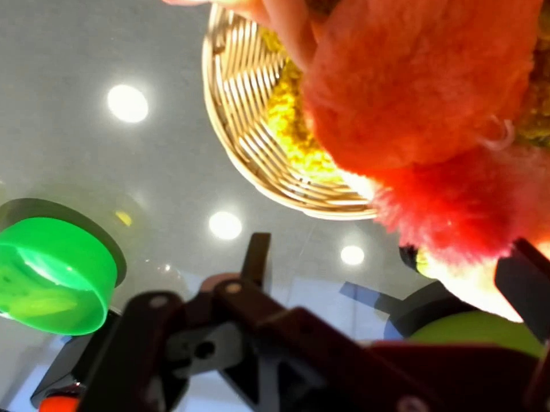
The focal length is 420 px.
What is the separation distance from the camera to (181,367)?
0.11 m

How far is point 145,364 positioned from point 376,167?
0.11m

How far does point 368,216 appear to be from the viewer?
0.24 meters

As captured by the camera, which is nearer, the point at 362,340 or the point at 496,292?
the point at 496,292

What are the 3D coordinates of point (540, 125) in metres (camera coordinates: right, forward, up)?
(0.107, 0.161, 0.033)

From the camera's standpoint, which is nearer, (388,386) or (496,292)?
(388,386)

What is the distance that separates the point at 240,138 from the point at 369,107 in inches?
3.69

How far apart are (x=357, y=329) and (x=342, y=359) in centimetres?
34.0

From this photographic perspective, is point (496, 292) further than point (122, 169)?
No

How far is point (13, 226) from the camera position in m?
0.36

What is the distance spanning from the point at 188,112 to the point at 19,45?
4.36 inches

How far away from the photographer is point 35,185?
357 mm

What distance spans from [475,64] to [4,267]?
0.42m

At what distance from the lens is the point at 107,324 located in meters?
0.45

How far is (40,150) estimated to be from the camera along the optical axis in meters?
0.33

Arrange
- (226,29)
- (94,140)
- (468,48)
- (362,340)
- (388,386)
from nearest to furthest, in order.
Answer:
(388,386), (468,48), (226,29), (94,140), (362,340)

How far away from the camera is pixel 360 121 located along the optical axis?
152 millimetres

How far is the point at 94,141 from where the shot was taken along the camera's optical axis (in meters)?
0.32

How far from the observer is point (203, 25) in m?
0.25

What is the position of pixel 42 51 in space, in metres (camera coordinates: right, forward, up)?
(-0.146, 0.279, 0.098)

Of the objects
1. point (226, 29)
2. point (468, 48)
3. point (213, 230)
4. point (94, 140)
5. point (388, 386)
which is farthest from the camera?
point (213, 230)

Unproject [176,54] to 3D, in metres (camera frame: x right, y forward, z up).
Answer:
(-0.060, 0.262, 0.093)

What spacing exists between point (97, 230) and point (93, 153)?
0.08 m
